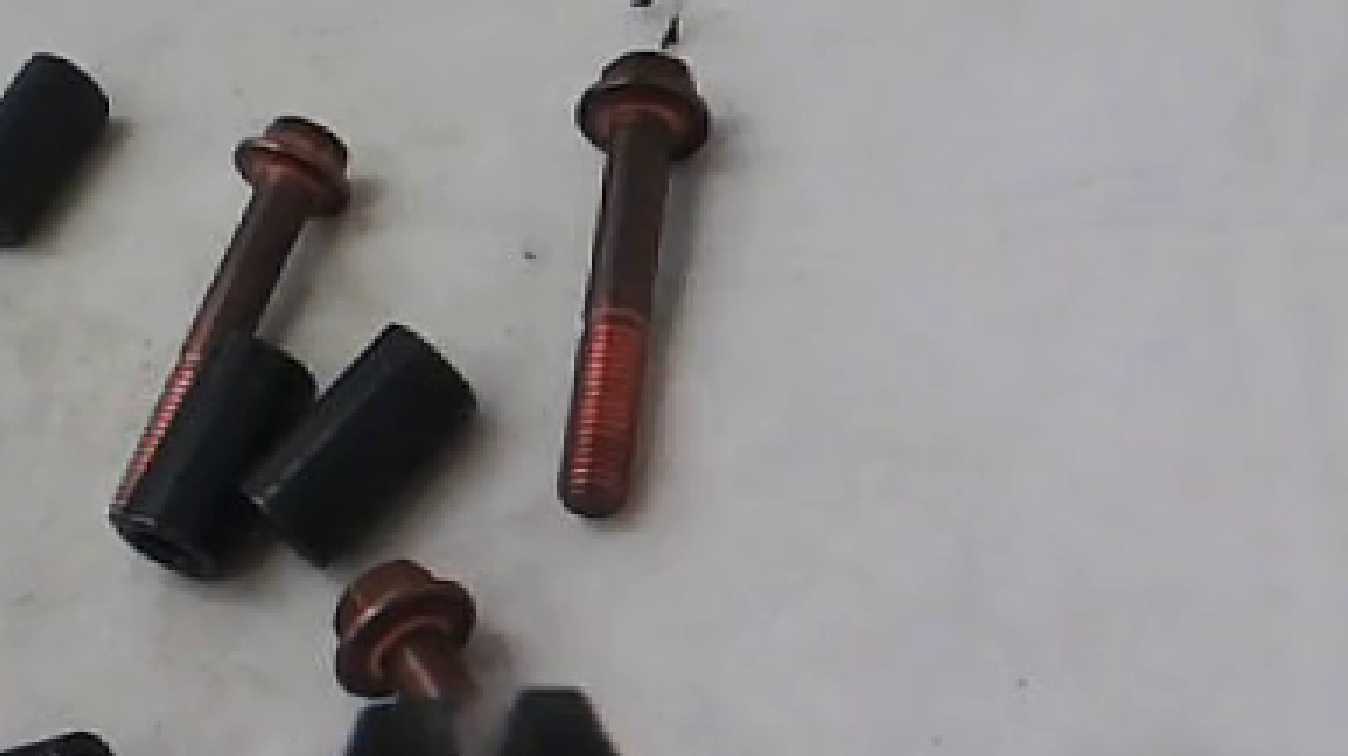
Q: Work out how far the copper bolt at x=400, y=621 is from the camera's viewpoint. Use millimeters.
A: It's about 227 millimeters away.
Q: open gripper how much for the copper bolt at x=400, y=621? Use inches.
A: 0.7 inches wide.
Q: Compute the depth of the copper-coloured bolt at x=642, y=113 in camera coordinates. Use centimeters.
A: Roughly 26.6 centimeters.
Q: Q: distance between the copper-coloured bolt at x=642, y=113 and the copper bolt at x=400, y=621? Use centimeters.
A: Roughly 9.0 centimeters.
